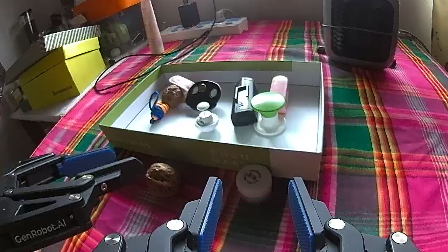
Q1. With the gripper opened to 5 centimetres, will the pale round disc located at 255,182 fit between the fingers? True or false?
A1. True.

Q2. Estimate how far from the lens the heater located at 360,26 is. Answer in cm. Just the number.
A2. 25.7

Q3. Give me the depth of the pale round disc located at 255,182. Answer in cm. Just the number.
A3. 15.7

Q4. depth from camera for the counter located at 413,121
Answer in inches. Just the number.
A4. 8.0

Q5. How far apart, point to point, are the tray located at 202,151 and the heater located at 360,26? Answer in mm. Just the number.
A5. 268

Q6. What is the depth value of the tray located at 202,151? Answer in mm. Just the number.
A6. 179

